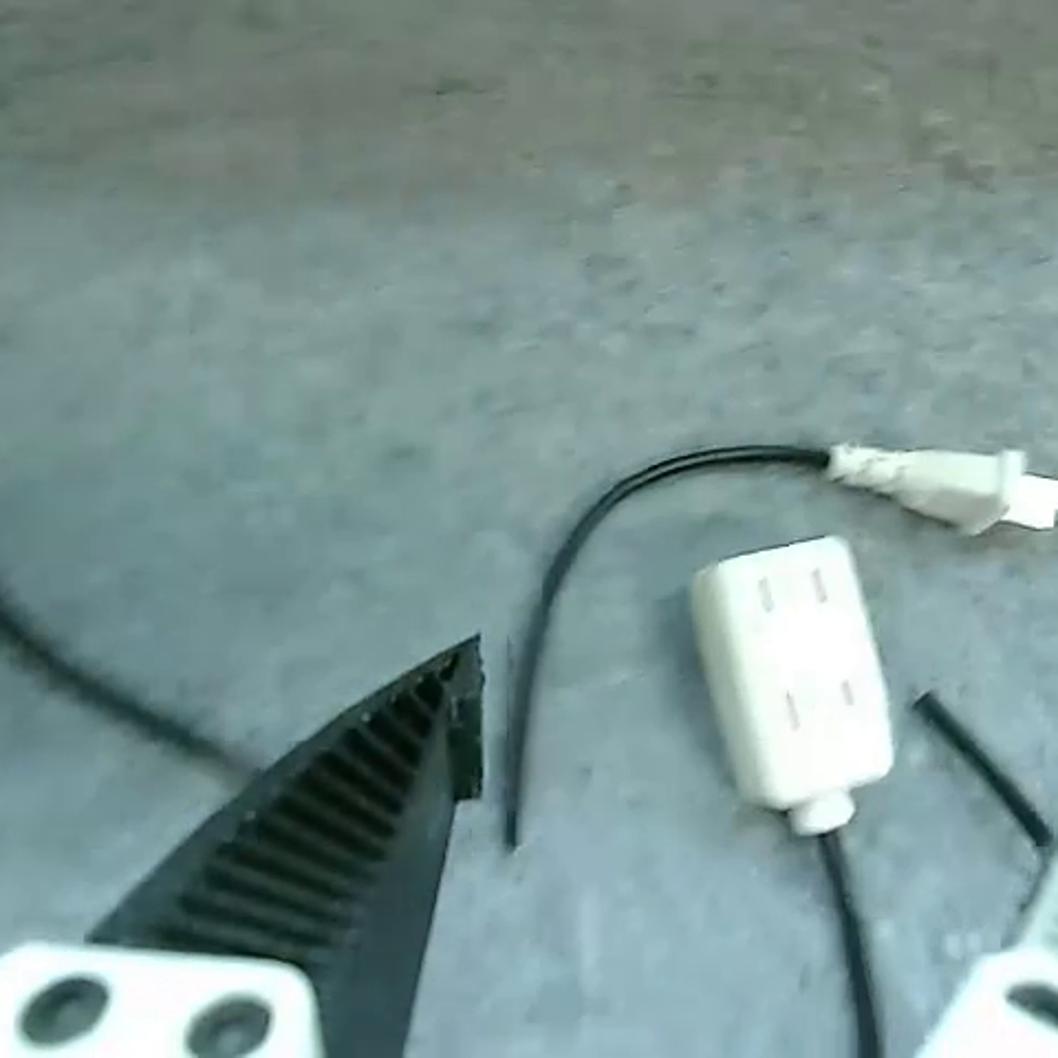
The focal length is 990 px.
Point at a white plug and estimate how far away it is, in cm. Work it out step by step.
Position in the image: (790, 655)
Opposite edges: (763, 552), (832, 828)
Size in the image = sqrt((832 - 763)^2 + (828 - 552)^2) = 284 px
Actual size: about 5.8 cm
Distance from the camera = focal length * actual size / size in the image = 990 * 5.8 / 284 = 20.2 cm
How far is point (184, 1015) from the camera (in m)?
0.070
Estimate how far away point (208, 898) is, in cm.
8.6
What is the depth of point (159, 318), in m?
0.218
